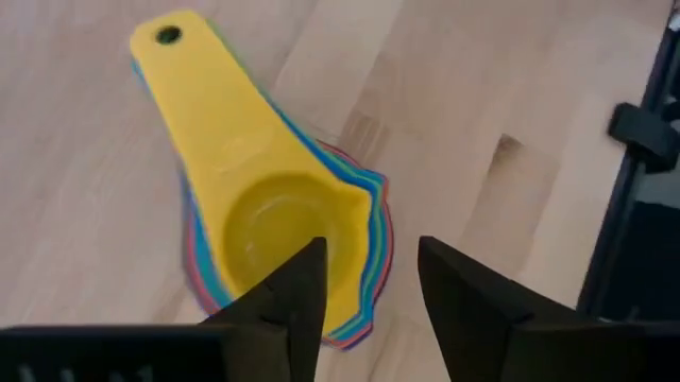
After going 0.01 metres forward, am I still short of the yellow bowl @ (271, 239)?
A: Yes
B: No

A

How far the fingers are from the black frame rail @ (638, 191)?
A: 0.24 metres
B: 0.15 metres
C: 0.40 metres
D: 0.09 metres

A

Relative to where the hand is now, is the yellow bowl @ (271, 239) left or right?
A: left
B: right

A

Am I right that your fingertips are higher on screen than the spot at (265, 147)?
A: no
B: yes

A

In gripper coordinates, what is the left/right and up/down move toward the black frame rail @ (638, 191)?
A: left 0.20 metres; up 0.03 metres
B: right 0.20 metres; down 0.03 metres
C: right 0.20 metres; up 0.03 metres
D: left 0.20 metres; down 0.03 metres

B

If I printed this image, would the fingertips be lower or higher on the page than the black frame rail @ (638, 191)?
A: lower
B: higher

A

